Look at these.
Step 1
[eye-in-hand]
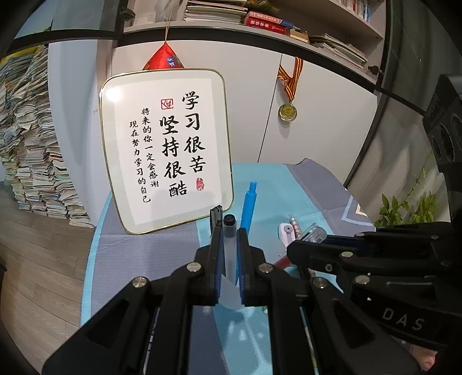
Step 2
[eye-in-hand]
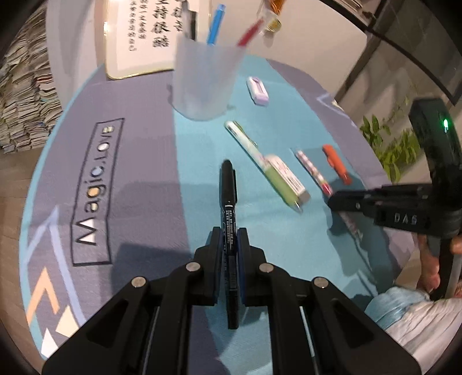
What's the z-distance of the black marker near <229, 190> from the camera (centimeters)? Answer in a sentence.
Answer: I'd estimate 14.1 centimeters.
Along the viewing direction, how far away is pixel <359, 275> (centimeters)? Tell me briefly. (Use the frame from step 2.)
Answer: Around 14.0 centimeters.
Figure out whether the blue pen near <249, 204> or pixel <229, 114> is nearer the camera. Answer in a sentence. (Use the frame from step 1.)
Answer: The blue pen near <249, 204> is nearer.
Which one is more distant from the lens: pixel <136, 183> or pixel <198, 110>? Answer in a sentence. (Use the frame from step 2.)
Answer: Pixel <198, 110> sits farther back.
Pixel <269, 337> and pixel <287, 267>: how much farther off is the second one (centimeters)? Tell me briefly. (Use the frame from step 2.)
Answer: Just about 3.3 centimeters.
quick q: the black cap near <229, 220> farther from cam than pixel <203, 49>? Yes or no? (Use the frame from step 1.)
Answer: No
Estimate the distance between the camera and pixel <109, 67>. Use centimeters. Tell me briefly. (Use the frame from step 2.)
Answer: 18.3 centimeters.
